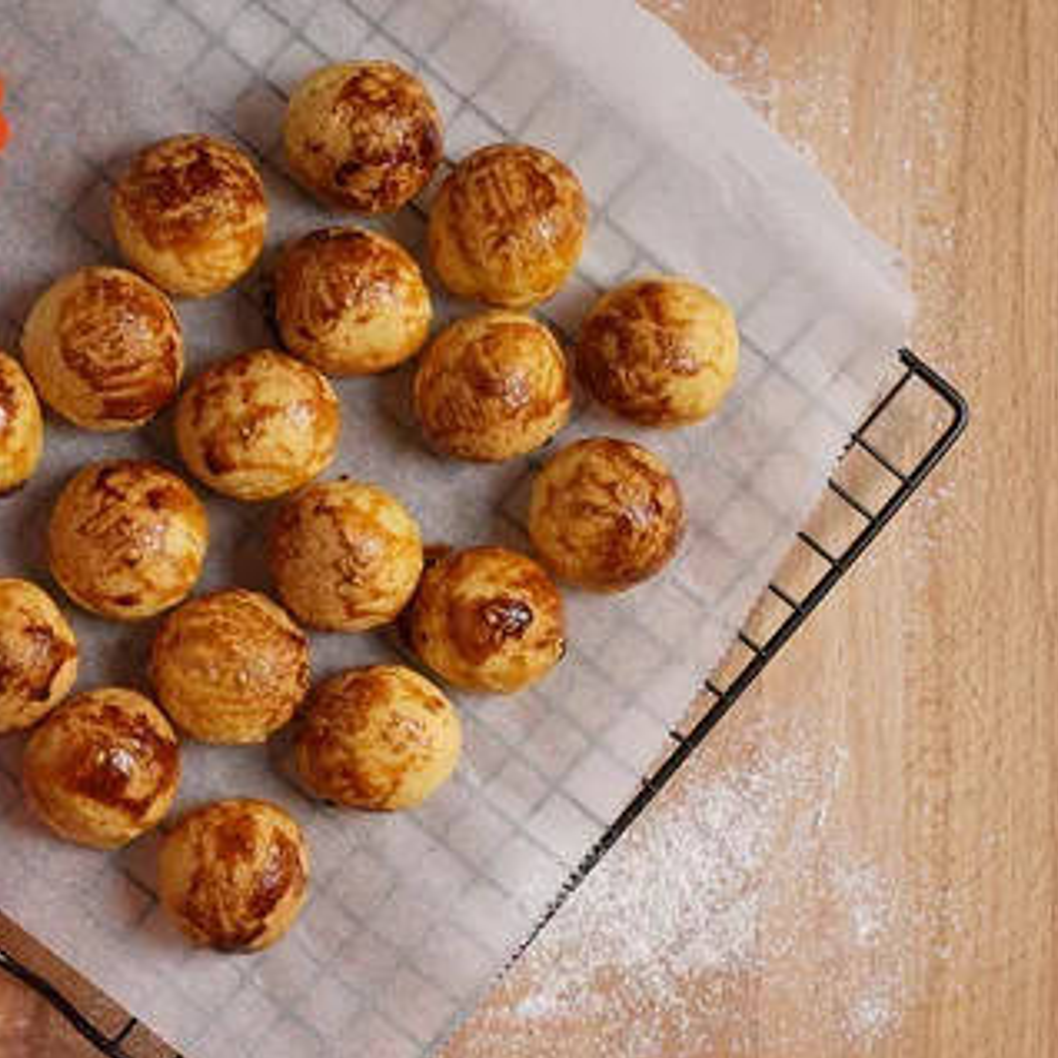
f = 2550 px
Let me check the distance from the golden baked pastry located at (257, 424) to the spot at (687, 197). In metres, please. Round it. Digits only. 0.11
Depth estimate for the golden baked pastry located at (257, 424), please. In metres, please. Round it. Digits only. 0.53
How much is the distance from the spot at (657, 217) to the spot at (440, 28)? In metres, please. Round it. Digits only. 0.06
